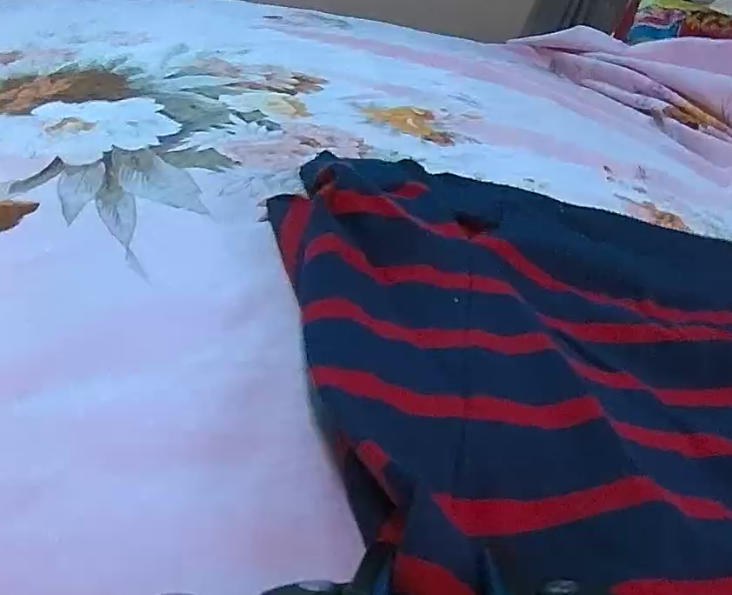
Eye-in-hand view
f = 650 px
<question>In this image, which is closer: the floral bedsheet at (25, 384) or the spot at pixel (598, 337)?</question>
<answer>floral bedsheet at (25, 384)</answer>
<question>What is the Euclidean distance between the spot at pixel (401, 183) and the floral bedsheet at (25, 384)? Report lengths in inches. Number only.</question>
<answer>7.6</answer>
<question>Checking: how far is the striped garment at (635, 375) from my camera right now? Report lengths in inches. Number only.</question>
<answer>9.2</answer>
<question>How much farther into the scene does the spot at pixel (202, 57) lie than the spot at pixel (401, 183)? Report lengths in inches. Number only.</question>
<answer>9.2</answer>
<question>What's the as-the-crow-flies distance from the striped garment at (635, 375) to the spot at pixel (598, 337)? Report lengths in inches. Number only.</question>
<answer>0.8</answer>
